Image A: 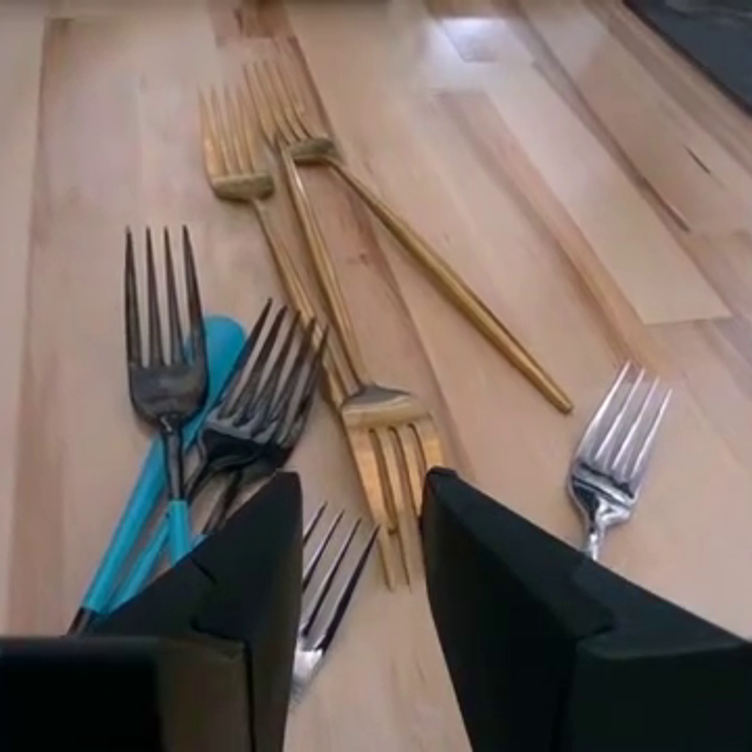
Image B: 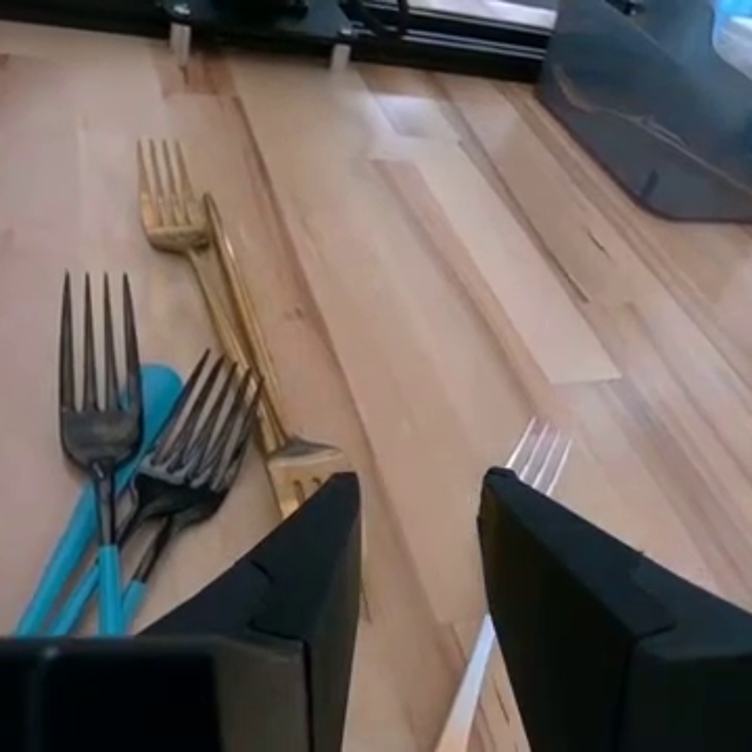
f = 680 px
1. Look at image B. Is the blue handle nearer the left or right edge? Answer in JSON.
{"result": "left"}
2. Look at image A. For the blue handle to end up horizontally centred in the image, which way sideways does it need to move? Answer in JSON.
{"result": "right"}
